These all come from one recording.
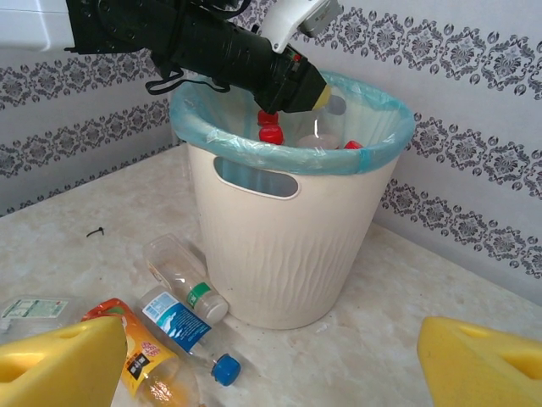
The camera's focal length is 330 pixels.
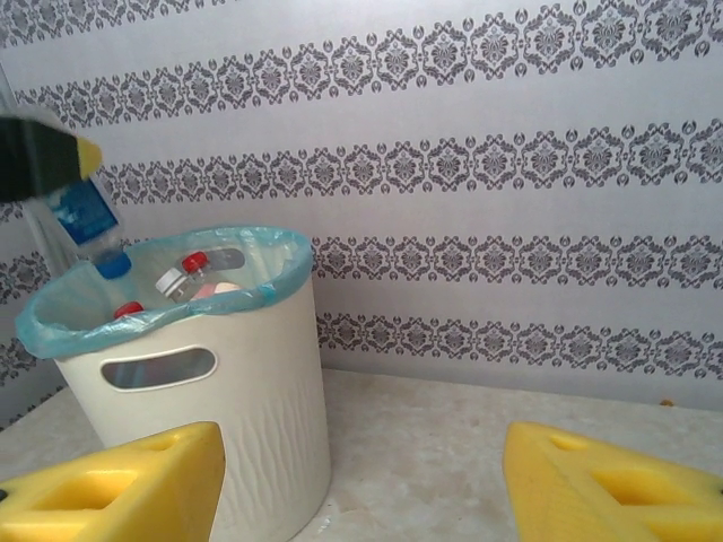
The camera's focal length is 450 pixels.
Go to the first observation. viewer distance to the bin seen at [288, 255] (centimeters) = 37
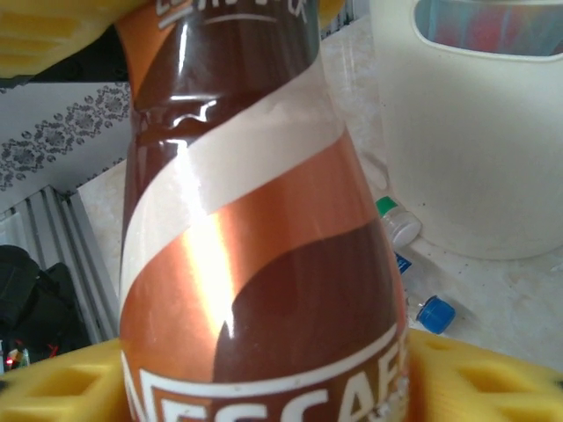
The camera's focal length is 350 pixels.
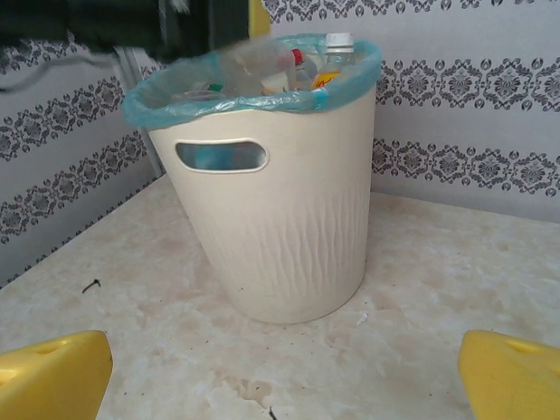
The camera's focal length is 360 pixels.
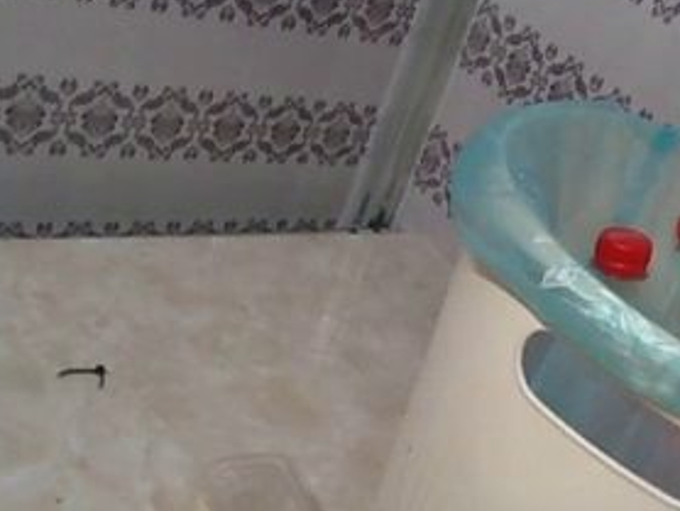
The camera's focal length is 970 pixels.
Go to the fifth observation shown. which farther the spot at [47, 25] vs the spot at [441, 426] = spot at [47, 25]
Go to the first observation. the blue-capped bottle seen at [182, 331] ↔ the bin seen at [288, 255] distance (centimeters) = 17
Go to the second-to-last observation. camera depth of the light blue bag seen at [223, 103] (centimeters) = 28
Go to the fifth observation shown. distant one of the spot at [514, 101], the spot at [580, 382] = spot at [514, 101]
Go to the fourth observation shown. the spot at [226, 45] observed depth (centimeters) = 26
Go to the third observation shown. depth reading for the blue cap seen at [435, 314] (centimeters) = 31
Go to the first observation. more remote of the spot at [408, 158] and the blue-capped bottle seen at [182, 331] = spot at [408, 158]
